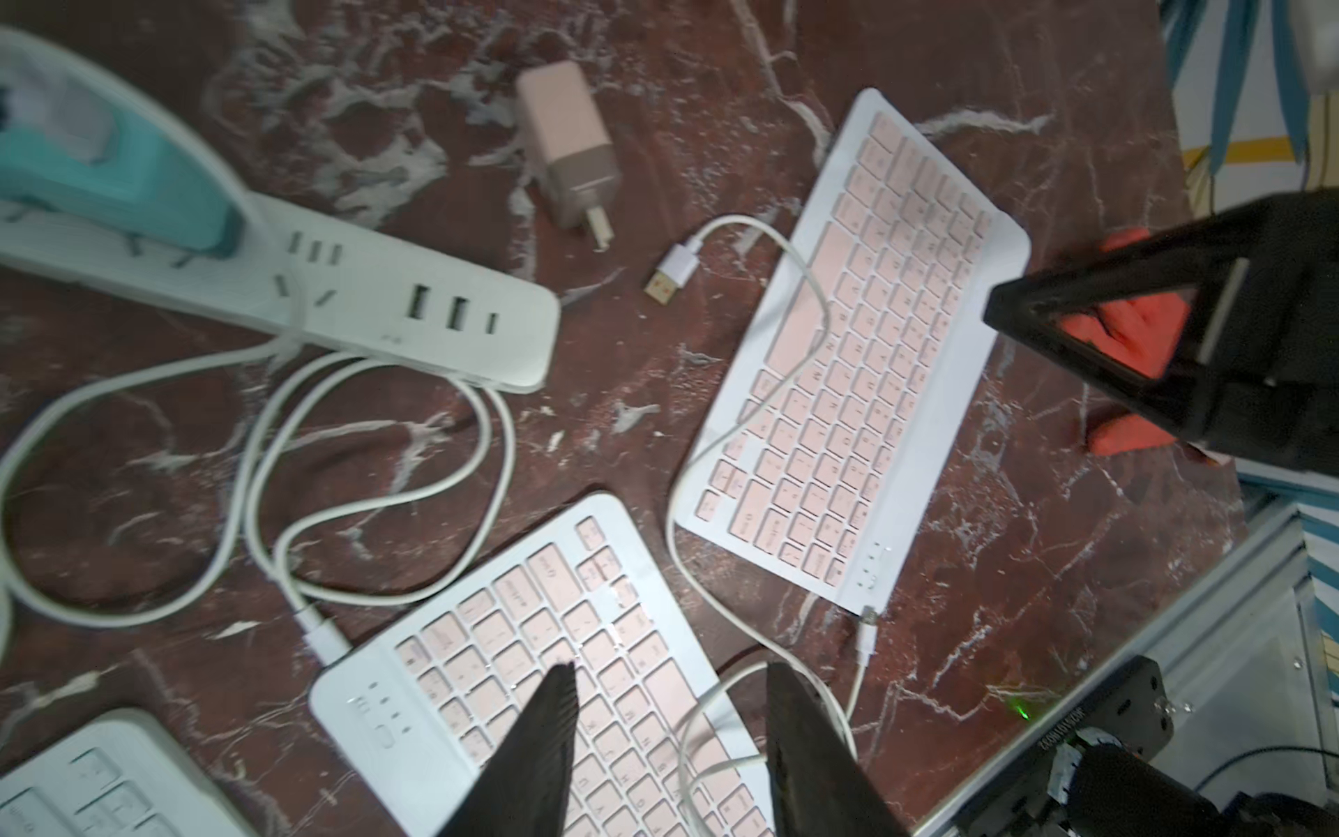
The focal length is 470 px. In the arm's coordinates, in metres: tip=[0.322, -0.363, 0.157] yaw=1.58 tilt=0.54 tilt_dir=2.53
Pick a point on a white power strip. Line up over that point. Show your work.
White power strip: pixel (289, 289)
Going straight down, the gripper lands at: (575, 519)
Error right in the image ≈ -0.102 m
Error up in the image ≈ 0.090 m
Image right, in the arm's axes = (cos(yaw), sin(yaw)) = (cos(1.58), sin(1.58)) = (-0.009, 1.000)
Image up, in the arm's axes = (-sin(yaw), cos(yaw)) = (-1.000, -0.009)
Move = error right * image right + error up * image up = -0.102 * (-0.009, 1.000) + 0.090 * (-1.000, -0.009) = (-0.089, -0.103) m
Target = tip + move = (0.322, -0.363) + (-0.089, -0.103) = (0.233, -0.466) m
Distance to move = sqrt((-0.089)^2 + (-0.103)^2) = 0.136 m
Already lined up (within 0.02 m)? 0.136 >= 0.02, so no
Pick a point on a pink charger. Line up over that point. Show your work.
Pink charger: pixel (573, 145)
Going straight down, the gripper lands at: (575, 519)
Error right in the image ≈ -0.005 m
Error up in the image ≈ 0.144 m
Image right, in the arm's axes = (cos(yaw), sin(yaw)) = (cos(1.58), sin(1.58)) = (-0.009, 1.000)
Image up, in the arm's axes = (-sin(yaw), cos(yaw)) = (-1.000, -0.009)
Move = error right * image right + error up * image up = -0.005 * (-0.009, 1.000) + 0.144 * (-1.000, -0.009) = (-0.144, -0.006) m
Target = tip + move = (0.322, -0.363) + (-0.144, -0.006) = (0.178, -0.369) m
Distance to move = sqrt((-0.144)^2 + (-0.006)^2) = 0.144 m
Already lined up (within 0.02 m)? 0.144 >= 0.02, so no
